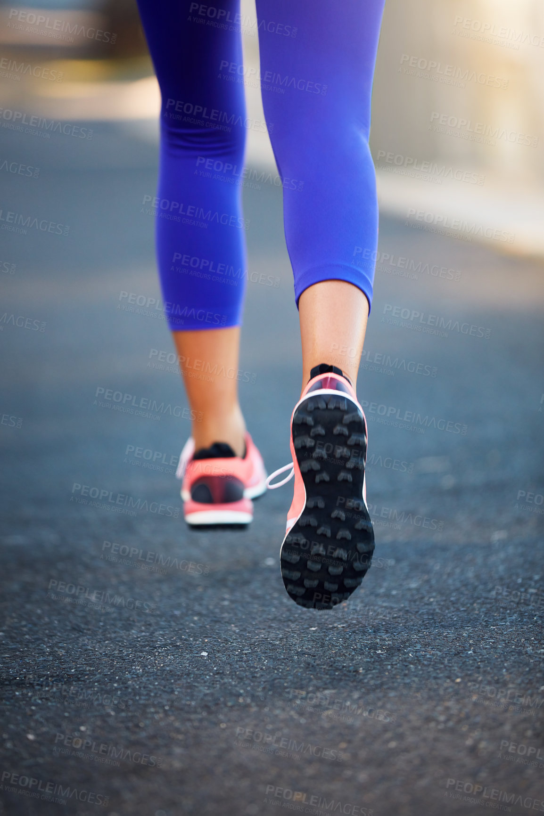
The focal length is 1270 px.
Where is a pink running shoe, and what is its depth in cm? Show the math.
Location: (325, 493)
Edge pixels: (323, 608), (330, 366)
Apparent size = √((330 - 323)² + (608 - 366)²) = 242 px
True size ≈ 26.0 cm
Depth = focal length × true size / apparent size = 1270 × 26.0 / 242 = 136.4 cm
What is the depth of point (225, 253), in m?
1.724
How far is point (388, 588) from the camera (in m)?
1.635
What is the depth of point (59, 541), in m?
1.922
